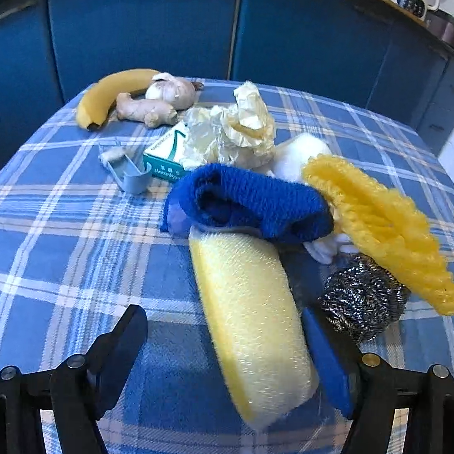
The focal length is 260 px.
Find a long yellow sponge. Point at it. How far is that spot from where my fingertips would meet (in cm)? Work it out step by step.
Where the fingertips would meet: pixel (225, 307), depth ≈ 13.1 cm
Long yellow sponge: pixel (253, 323), depth ≈ 9.8 cm
Forward = object depth − fingertip depth = 9.8 − 13.1 = -3.3 cm
Right of the fingertips ≈ 1.1 cm
Down from the fingertips ≈ -0.2 cm
Straight-line distance = √(forward² + right² + down²) = √((-3.3)² + 1.1² + (-0.2)²) = 3.5 cm
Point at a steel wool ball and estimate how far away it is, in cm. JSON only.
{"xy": [361, 298], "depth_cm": 10.3}
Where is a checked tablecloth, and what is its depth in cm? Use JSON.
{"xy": [36, 248], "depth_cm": 14.0}
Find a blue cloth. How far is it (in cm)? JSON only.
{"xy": [253, 202], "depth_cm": 10.3}
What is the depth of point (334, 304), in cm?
11.0
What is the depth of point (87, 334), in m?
0.11
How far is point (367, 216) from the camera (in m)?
0.09
